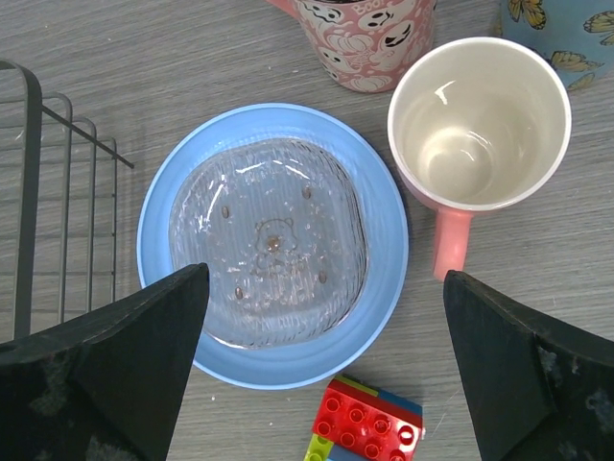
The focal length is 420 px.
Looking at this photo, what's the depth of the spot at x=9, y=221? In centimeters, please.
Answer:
38.4 cm.
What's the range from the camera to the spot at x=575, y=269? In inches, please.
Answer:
10.3 in.
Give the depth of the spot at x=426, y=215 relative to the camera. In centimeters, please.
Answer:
29.0 cm.
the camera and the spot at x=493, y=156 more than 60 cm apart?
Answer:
No.
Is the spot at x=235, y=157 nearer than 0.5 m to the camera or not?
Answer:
Yes.
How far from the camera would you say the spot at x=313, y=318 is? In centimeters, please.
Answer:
29.7 cm.
